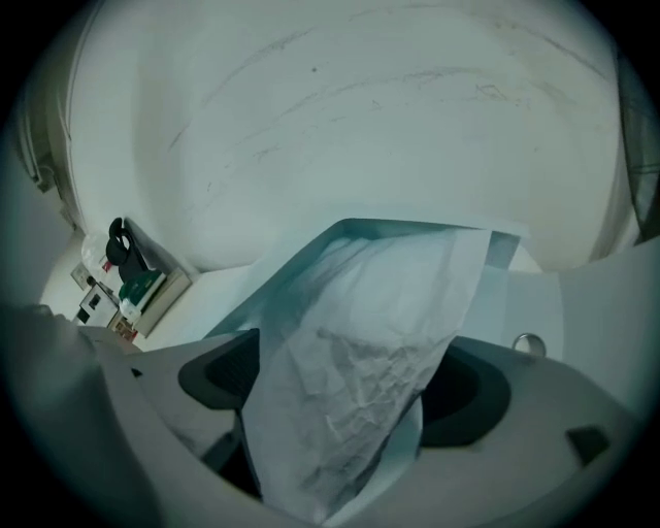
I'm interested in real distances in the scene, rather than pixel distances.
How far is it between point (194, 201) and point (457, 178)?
20.09 inches

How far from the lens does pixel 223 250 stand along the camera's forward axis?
1.185 feet

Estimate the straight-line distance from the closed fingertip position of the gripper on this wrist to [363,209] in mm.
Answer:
197

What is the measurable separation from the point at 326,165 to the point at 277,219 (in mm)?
132

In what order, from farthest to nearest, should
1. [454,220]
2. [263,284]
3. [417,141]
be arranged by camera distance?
[454,220], [417,141], [263,284]

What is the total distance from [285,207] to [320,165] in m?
0.10

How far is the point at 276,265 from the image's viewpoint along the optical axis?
152 mm

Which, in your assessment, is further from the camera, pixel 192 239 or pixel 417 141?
pixel 192 239

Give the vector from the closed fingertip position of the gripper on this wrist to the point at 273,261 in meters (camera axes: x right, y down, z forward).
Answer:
(-0.055, -0.051, 0.053)

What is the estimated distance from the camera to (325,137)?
0.18 metres

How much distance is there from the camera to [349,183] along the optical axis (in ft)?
0.71

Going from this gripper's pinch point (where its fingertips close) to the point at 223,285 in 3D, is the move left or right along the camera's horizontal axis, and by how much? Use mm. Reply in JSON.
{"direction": "left", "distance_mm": 231}

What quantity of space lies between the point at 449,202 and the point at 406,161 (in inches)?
3.76

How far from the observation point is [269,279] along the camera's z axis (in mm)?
143

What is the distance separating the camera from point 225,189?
250mm

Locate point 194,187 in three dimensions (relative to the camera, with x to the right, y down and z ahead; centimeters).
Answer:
(-29.5, -15.6, 25.3)

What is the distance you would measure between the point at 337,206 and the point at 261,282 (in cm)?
16.8

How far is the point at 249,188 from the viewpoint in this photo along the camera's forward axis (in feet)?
0.80

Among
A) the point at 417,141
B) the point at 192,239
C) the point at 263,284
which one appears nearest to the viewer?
the point at 263,284

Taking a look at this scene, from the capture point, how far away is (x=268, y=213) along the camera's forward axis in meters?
0.27

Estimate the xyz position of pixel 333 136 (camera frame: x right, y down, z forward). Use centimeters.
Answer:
(0.2, -16.6, 17.8)

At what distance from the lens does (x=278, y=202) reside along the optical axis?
0.26 metres

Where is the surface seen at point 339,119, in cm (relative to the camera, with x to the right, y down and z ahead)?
(1.0, -18.3, 16.2)

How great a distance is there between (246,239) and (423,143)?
0.37 meters

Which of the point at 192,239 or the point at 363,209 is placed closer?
the point at 363,209

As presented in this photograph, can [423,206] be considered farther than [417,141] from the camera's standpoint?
Yes
